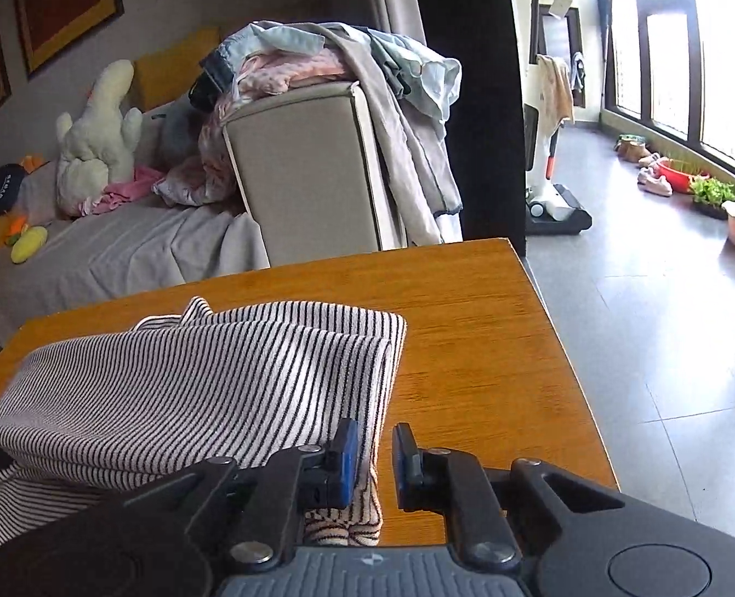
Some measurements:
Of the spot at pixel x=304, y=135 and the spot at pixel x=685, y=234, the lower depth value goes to the spot at pixel x=304, y=135.
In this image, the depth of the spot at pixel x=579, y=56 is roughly 2.7 meters.
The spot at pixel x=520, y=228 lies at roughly 1.3 meters from the camera.
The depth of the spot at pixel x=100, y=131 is 1.1 meters.
